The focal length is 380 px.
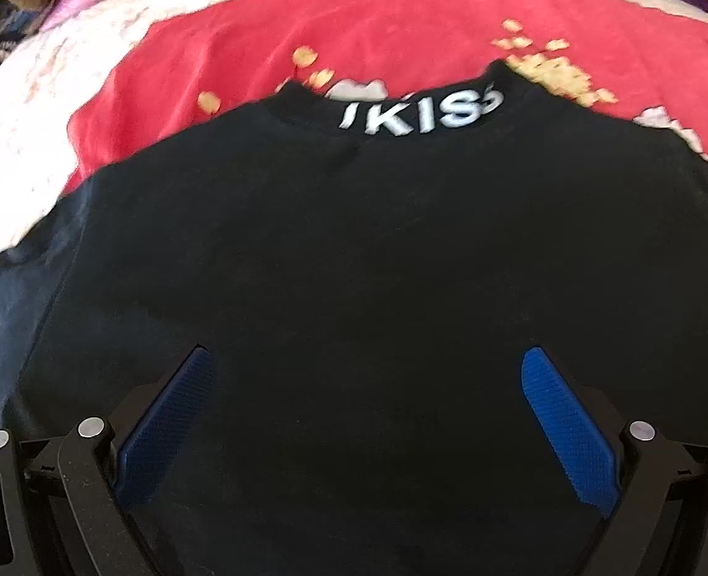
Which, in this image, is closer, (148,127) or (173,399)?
(173,399)

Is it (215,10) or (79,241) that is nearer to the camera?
(79,241)

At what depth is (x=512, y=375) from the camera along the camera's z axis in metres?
0.126

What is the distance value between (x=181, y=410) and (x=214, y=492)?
4.5cm

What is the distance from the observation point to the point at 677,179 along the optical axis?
153 millimetres

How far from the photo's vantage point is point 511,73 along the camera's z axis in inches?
7.55

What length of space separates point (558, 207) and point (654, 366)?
0.085 m

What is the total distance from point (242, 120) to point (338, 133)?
5.5 centimetres

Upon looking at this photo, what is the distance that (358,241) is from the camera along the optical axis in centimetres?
15.5

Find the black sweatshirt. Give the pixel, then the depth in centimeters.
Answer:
[366, 253], 15.2 centimeters

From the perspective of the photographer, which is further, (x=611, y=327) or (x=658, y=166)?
(x=658, y=166)

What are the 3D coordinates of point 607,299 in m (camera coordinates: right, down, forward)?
(0.105, 0.008, 0.133)

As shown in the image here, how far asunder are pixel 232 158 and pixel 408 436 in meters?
0.151

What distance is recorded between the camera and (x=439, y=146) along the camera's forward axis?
179 millimetres

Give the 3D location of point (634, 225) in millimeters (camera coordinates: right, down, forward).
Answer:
(135, -26, 145)

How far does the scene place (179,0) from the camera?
1.263ft

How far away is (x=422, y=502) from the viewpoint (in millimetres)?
111

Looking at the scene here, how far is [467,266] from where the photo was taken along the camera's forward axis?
14.7 cm
